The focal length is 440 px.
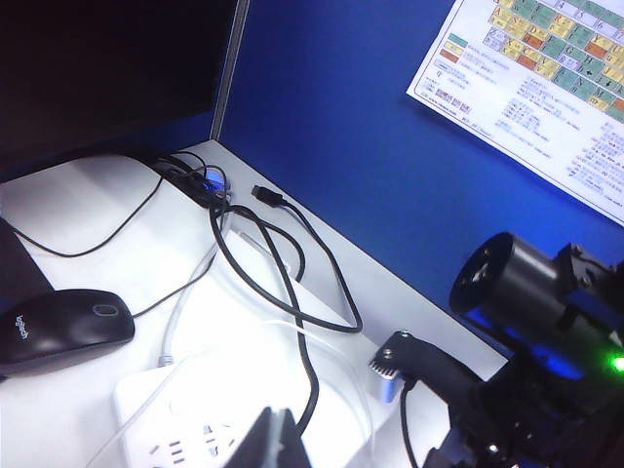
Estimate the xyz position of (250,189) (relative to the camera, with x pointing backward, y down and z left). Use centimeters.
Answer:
(-69.9, -7.2, 11.1)

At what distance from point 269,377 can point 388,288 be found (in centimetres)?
28.0

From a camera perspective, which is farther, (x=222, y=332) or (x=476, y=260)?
(x=222, y=332)

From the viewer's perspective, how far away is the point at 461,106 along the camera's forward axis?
0.493m

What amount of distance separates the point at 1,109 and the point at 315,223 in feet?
1.519

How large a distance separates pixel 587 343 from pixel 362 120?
1.318 feet

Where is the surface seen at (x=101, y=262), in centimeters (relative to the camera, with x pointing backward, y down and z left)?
(-44.4, 2.8, 21.8)

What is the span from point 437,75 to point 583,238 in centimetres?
24.1

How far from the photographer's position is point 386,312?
608mm

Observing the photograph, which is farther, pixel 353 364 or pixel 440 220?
pixel 440 220

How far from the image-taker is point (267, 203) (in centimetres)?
68.5

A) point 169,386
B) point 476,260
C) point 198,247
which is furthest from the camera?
point 198,247

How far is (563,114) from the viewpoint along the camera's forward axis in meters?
0.442

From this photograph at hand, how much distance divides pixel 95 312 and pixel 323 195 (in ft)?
1.260

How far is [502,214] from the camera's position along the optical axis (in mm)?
529

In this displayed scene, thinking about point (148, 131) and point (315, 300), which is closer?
point (315, 300)

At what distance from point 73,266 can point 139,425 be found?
0.184 metres

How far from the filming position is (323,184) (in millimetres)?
666

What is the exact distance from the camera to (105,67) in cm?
31.8

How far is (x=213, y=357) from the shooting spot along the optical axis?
0.409 meters

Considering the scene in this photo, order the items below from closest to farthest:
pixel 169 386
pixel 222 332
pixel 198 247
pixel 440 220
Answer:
pixel 169 386
pixel 222 332
pixel 198 247
pixel 440 220

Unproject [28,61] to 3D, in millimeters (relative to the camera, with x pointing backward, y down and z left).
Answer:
(-270, -106, 178)

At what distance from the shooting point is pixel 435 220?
0.584m
